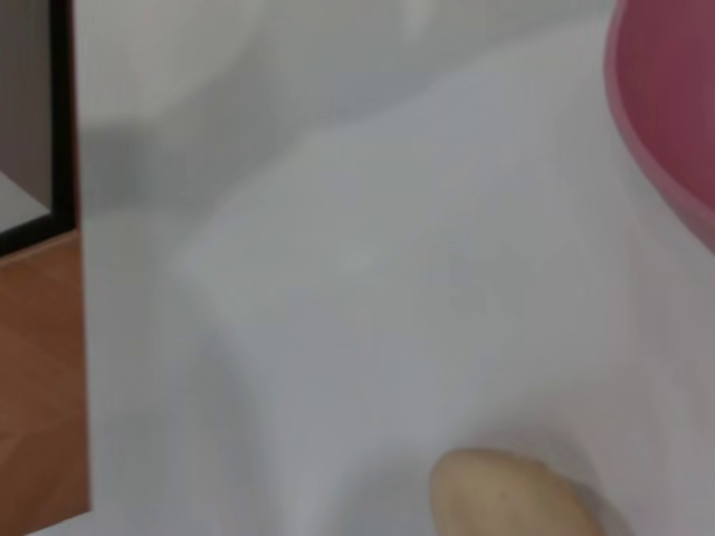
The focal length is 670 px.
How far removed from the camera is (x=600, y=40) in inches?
13.01

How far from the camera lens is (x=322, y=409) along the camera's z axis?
284 millimetres

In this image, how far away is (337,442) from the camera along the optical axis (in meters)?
0.276

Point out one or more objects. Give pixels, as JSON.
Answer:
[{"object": "pastry", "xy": [509, 497]}, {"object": "bowl", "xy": [670, 101]}]
